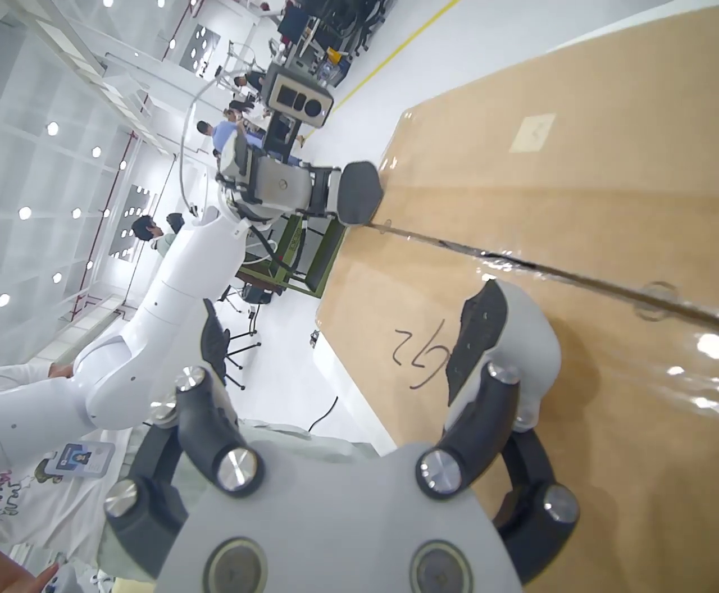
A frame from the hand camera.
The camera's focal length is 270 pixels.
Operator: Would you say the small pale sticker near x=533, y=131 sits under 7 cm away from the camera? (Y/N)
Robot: N
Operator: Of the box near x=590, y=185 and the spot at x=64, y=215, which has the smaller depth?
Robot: box near x=590, y=185
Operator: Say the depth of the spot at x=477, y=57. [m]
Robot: 1.478
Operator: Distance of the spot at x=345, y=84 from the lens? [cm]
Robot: 371.7
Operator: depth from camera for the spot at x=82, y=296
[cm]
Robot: 489.3
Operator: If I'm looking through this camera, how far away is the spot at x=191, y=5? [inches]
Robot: 173.6
